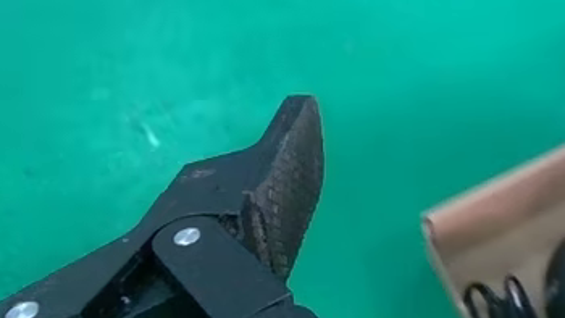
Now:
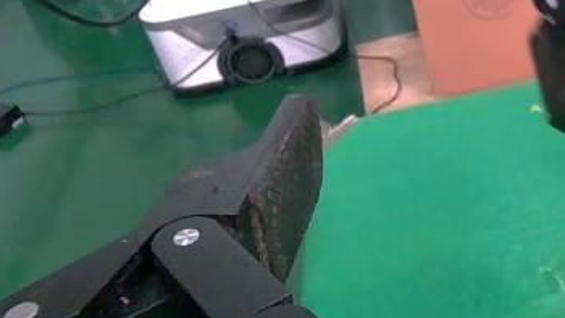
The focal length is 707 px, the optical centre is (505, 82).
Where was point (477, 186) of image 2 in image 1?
[59, 18]
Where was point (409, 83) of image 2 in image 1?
out of view
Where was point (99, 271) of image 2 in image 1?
on the gripper
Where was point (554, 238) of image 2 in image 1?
[156, 77]
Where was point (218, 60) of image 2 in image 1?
out of view
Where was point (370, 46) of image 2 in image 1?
out of view
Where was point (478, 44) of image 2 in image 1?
out of view
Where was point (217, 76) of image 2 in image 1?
out of view
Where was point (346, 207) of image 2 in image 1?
out of view
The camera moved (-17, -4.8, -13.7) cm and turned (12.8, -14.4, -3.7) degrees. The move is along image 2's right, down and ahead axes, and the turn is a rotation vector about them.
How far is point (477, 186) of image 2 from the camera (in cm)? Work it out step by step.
Match in image 1: (59, 18)
Lens distortion: small
Corrected for the turn = (59, 18) rotated by (-12.8, 14.4, 3.7) degrees = (277, 155)
Shift in x = 277 - 477 = -200 px
Pixels from centre = 277 - 505 = -228 px
Depth = (focal length * move right - pixels from centre * move ahead) / shift = (707 * (-17) - (-228) * (-13.7)) / (-200) = (-12019 - 3123.6) / (-200) = -15142.6 / (-200) = 75.7 cm
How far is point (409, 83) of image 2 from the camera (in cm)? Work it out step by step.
Match in image 1: out of view, so can't triangulate
Estimated depth ≈ 191.2 cm
